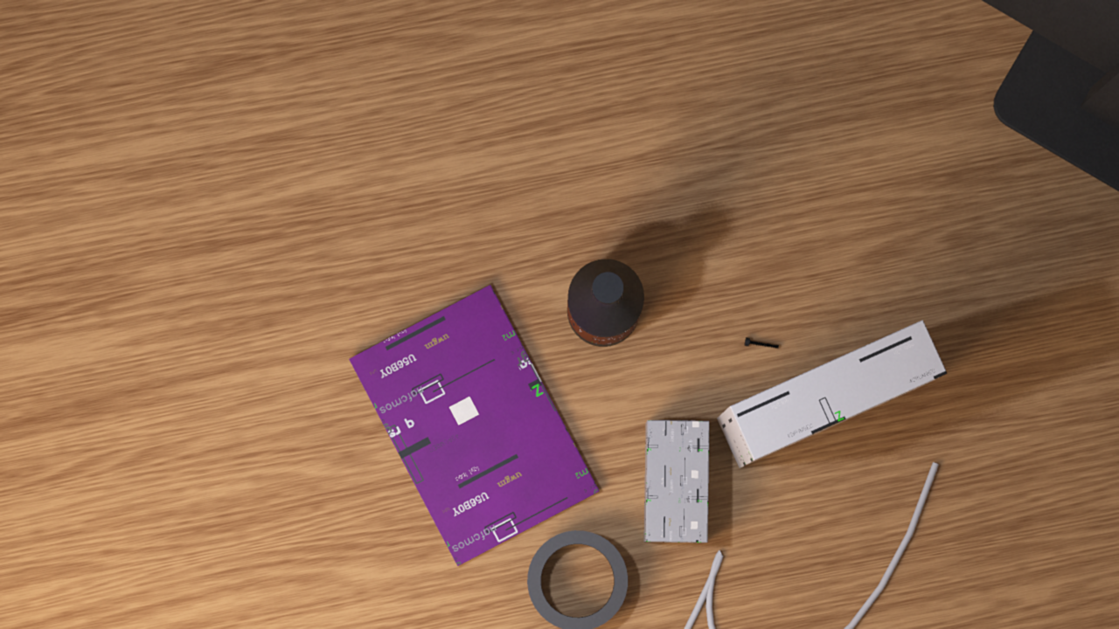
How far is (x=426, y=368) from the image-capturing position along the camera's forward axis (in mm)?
3647

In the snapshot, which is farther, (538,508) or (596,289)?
(538,508)

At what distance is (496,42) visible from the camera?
3.689 metres

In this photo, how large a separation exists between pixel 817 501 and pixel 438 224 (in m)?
0.490

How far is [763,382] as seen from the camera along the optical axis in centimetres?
366.4

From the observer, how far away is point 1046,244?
12.056 ft

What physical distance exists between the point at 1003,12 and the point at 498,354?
62.6 cm

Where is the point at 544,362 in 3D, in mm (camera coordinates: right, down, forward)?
(-16, 51, 3665)

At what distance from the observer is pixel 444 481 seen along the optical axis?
363.8 cm

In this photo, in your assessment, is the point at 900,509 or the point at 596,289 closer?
the point at 596,289

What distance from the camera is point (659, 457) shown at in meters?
3.586

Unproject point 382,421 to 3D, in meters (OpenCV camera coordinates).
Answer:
(-0.184, 0.111, 3.642)

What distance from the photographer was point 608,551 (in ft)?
11.820

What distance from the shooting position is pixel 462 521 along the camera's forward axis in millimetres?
3635

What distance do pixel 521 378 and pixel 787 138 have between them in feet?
1.236

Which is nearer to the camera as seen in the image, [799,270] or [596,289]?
[596,289]

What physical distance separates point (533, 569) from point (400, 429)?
20.2 cm
